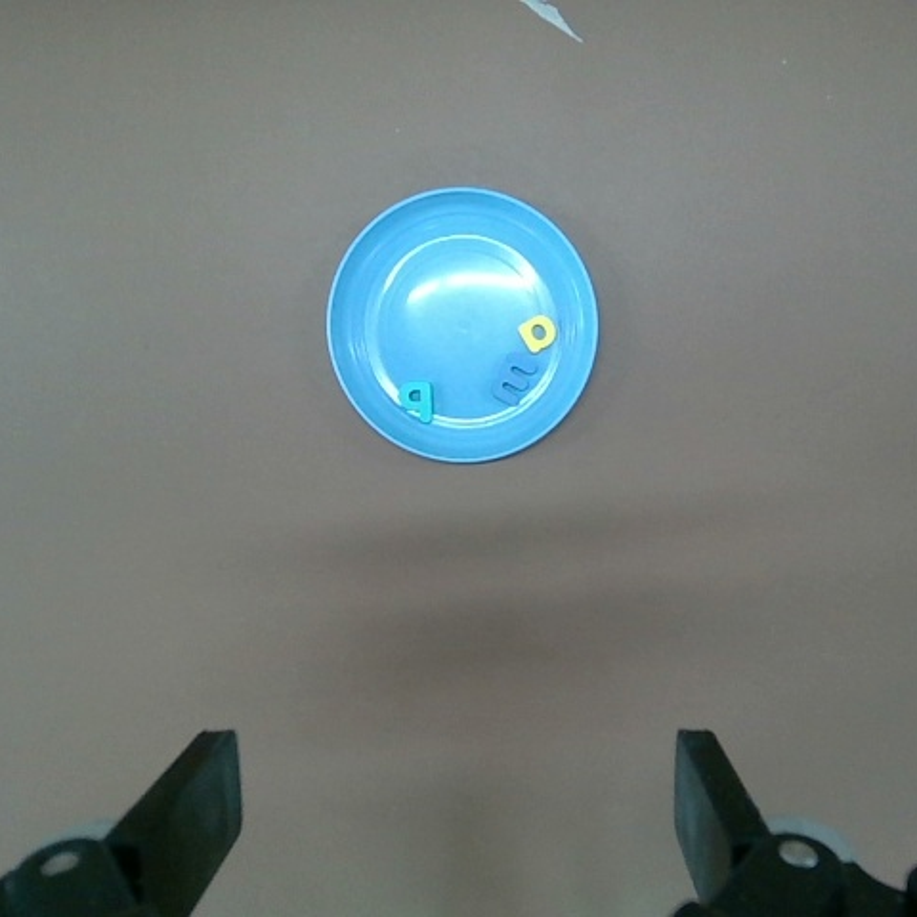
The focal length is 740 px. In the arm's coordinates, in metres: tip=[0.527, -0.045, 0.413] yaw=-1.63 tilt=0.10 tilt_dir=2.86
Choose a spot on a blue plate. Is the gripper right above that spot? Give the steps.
Blue plate: at (444, 277)
Going straight down, the gripper lands at: (503, 454)
Gap right in the image ~ -0.042 m
Gap up in the image ~ 0.130 m
Image right, in the arm's axes = (cos(yaw), sin(yaw)) = (cos(-1.63), sin(-1.63)) = (-0.059, -0.998)
Image up, in the arm's axes = (-sin(yaw), cos(yaw)) = (0.998, -0.059)
Move = gap right * image right + gap up * image up = -0.042 * (-0.059, -0.998) + 0.130 * (0.998, -0.059) = (0.132, 0.034) m
Target = tip + move = (0.527, -0.045) + (0.132, 0.034) = (0.659, -0.011) m
Distance to move = sqrt(0.132**2 + 0.034**2) = 0.136 m
Lined up (within 0.02 m)? 0.136 >= 0.02, so no
